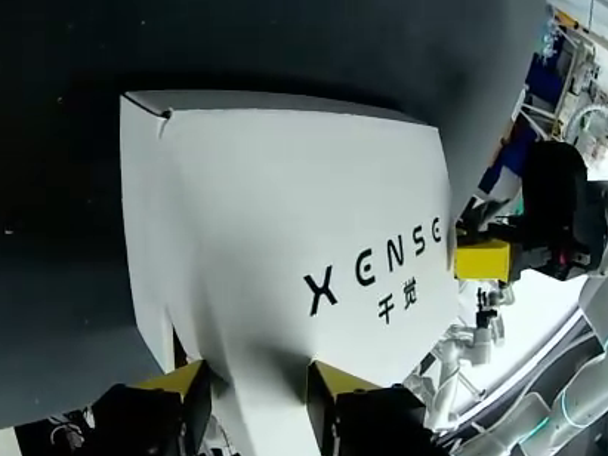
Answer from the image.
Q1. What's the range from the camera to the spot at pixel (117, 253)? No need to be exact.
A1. roughly 5 in

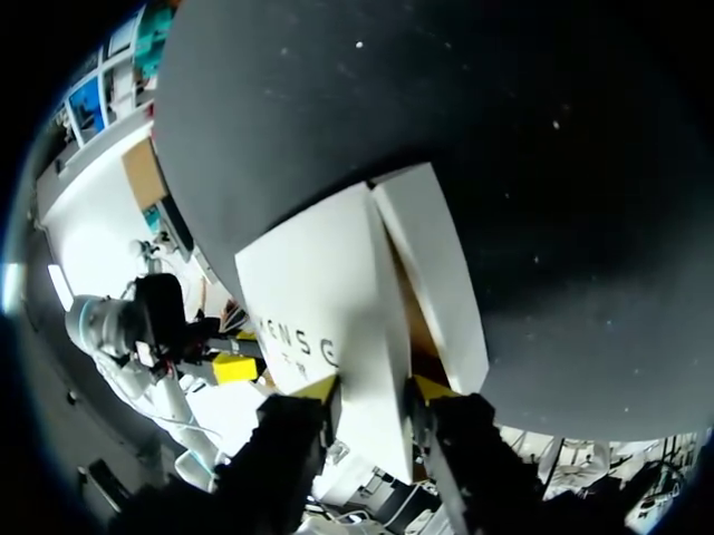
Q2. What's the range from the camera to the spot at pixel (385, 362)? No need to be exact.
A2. roughly 3 in

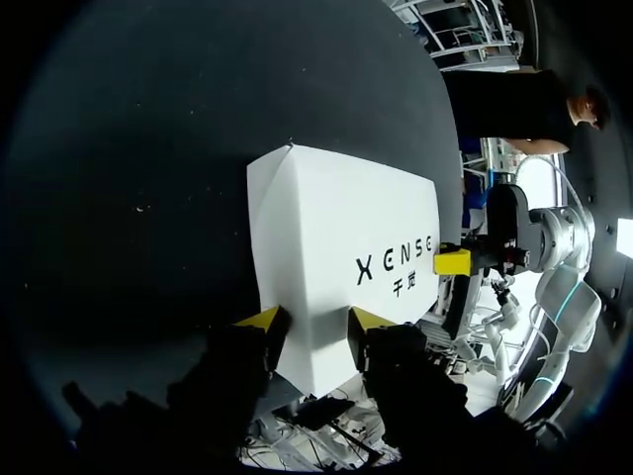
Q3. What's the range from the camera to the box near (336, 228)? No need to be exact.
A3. roughly 4 in

